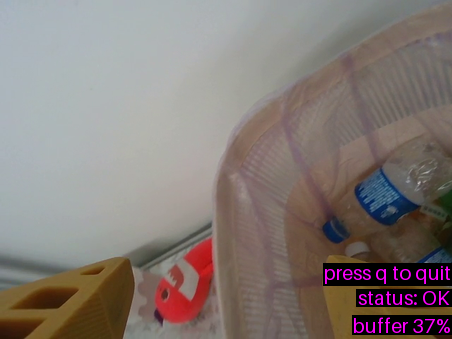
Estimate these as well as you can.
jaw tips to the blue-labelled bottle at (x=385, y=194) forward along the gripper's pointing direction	18.2 cm
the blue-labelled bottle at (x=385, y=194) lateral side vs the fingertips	Right
